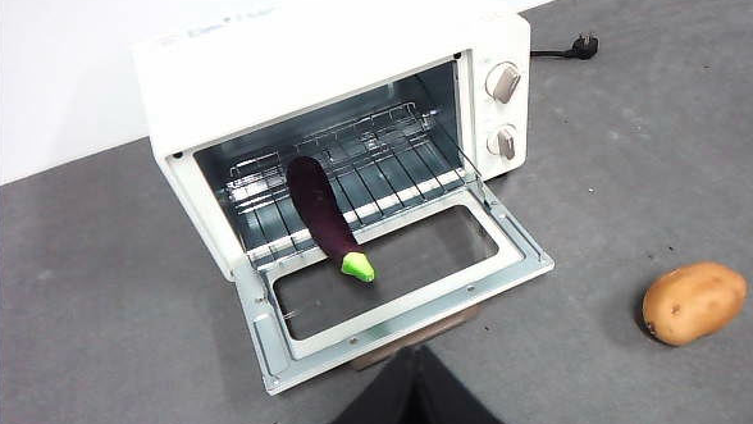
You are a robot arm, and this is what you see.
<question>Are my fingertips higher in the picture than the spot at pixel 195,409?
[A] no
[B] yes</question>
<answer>B</answer>
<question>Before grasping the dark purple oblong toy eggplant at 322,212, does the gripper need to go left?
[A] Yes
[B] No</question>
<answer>A</answer>
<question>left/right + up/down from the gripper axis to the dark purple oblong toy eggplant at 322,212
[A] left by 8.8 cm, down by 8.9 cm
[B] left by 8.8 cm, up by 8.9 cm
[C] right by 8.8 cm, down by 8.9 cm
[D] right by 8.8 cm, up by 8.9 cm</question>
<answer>A</answer>
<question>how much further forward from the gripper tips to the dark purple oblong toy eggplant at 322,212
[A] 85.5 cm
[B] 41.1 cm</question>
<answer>B</answer>
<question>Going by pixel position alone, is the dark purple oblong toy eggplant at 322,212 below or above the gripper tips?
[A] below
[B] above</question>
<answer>B</answer>
